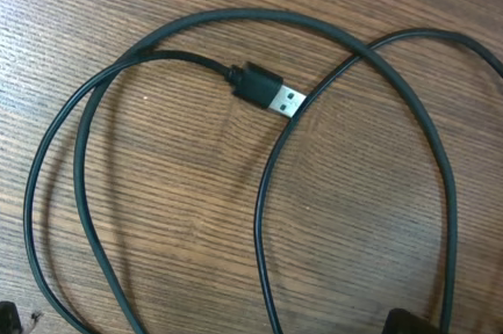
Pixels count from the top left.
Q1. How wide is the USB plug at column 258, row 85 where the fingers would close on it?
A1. About 1.4 centimeters

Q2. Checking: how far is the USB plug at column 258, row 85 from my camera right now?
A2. About 15.4 centimeters

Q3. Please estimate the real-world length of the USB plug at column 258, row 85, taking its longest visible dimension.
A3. About 3.3 centimeters

